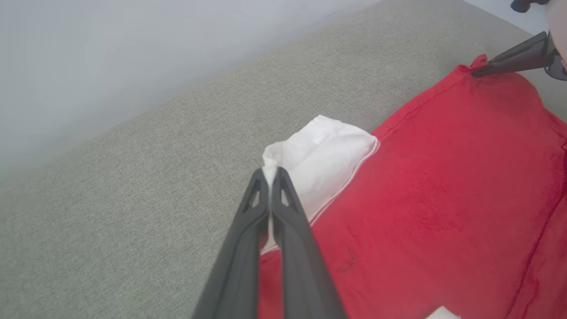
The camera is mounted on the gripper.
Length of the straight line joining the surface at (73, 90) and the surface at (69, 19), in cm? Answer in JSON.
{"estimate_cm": 11.6}

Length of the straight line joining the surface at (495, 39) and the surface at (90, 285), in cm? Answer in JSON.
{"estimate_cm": 66.5}

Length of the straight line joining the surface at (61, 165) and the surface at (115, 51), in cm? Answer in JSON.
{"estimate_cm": 21.5}

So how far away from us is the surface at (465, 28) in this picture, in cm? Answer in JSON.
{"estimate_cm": 42.9}

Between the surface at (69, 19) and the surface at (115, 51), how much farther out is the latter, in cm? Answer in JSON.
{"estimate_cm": 6.4}

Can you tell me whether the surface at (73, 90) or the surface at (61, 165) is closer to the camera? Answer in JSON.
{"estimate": "surface at (61, 165)"}

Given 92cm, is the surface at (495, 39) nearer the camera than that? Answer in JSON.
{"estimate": true}

